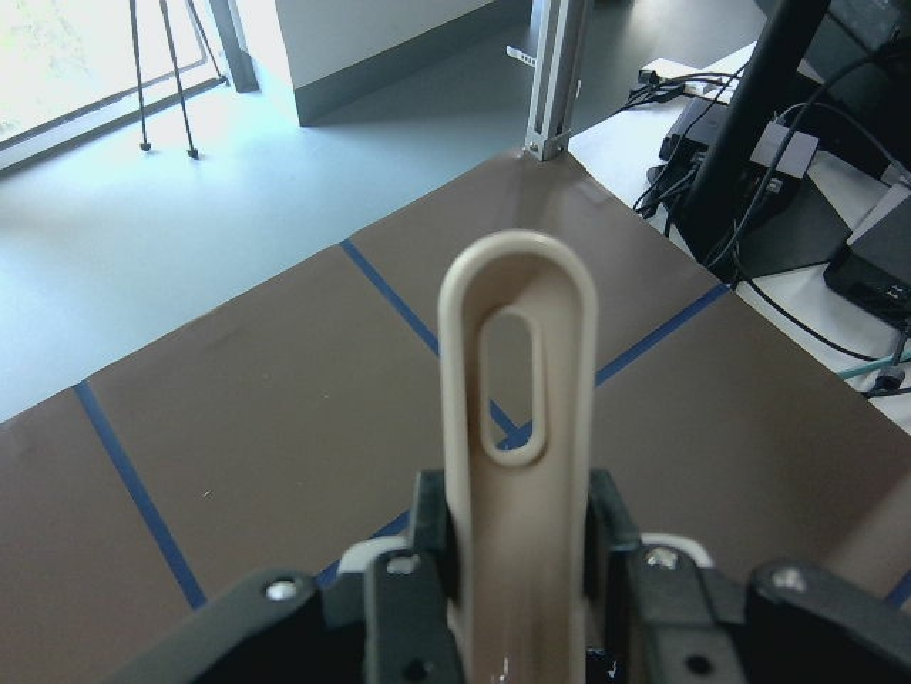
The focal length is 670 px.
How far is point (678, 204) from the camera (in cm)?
69.9
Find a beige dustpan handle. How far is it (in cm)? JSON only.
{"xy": [517, 502], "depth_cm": 15.1}
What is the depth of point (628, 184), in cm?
73.3
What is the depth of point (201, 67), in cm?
191.8
